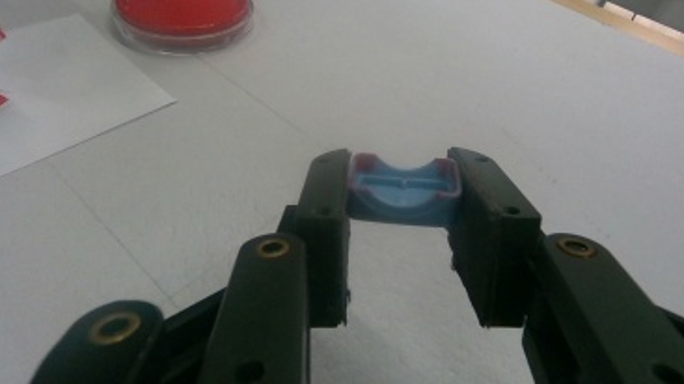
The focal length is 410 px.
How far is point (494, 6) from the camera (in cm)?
34.1
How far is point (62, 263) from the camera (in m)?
0.139
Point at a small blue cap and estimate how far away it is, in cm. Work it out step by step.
Location: (401, 191)
Opposite edges: (349, 186), (459, 194)
Size in the image = √((459 - 349)² + (194 - 186)²) = 110 px
True size ≈ 2.2 cm
Depth = focal length × true size / size in the image = 410 × 2.2 / 110 = 8.2 cm
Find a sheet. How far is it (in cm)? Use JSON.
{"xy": [60, 96], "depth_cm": 19.3}
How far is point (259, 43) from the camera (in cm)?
24.9
